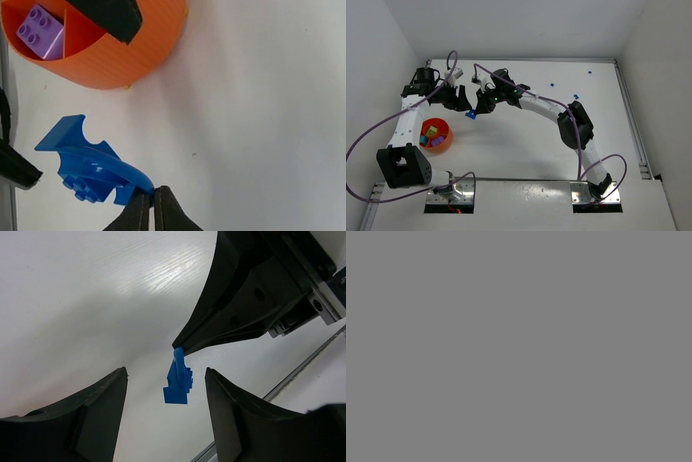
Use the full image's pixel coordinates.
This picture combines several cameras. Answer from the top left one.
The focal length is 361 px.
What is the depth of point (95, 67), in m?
0.279
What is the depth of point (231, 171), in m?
0.287
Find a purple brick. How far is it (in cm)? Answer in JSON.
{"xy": [40, 33], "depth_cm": 28.9}
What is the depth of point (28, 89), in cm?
40.7
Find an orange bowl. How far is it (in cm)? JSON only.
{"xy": [152, 17], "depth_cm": 27.1}
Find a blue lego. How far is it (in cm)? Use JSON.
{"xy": [89, 163], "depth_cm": 13.3}
